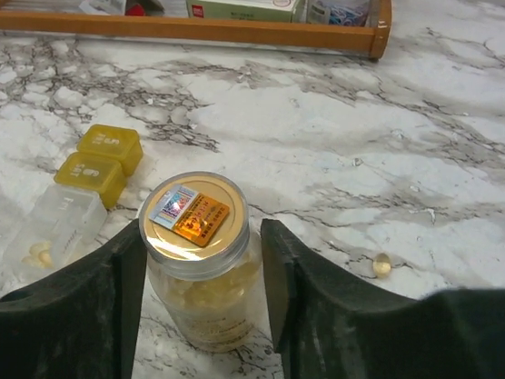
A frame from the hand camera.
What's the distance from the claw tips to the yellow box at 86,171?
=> 0.127 m
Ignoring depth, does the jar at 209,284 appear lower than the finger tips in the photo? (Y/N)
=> Y
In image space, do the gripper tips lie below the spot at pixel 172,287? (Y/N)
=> N
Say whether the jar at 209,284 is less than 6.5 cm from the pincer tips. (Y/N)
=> Y
